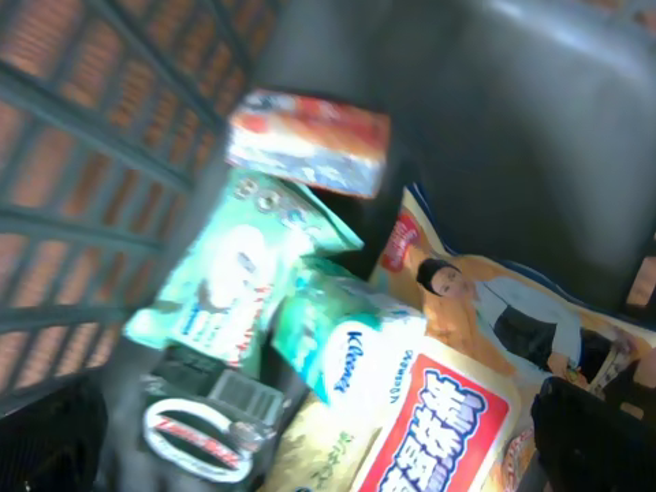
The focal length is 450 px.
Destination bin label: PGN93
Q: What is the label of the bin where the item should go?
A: PGN93
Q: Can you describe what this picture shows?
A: Several packaged goods, including green packs and colourful snack-style bags, lie in a dark bin beside a slatted plastic side, with dark gripper fingers at the lower edges.
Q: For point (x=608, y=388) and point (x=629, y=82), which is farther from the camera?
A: That's point (x=629, y=82).
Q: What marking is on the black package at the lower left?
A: It has a white oval ring with red lettering inside it.
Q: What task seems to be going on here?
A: A gripper seems to be picking packaged items from a bin or placing them into it.
